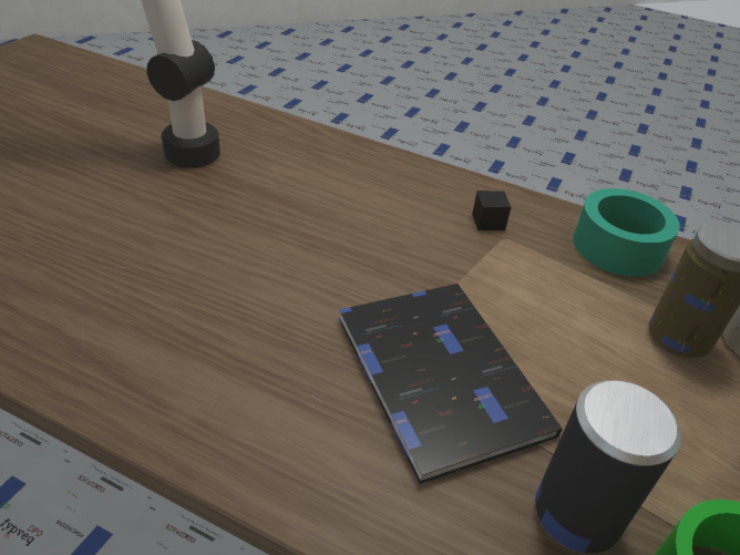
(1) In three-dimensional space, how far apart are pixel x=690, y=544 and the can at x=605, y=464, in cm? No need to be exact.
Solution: approx 9 cm
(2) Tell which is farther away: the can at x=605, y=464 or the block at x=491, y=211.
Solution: The block is further.
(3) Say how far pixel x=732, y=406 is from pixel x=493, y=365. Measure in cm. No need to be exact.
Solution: Approximately 22 cm.
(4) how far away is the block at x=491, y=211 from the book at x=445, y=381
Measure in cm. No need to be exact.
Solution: That's roughly 26 cm.
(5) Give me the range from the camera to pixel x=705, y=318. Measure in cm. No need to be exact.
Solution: That's 57 cm.
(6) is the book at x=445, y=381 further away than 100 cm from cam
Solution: Nope.
